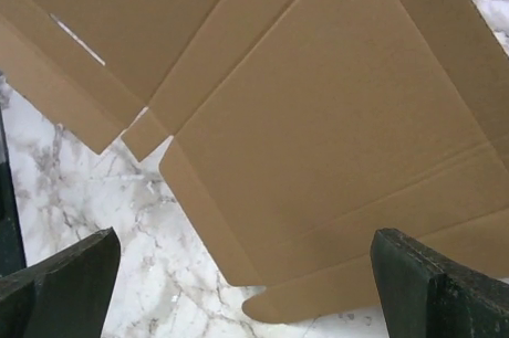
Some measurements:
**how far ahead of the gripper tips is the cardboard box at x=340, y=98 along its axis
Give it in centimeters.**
7.9cm

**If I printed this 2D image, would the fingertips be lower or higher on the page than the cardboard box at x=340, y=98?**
lower

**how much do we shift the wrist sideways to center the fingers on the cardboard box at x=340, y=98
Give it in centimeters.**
right: 4.4cm

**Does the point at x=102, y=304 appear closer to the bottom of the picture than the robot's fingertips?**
yes

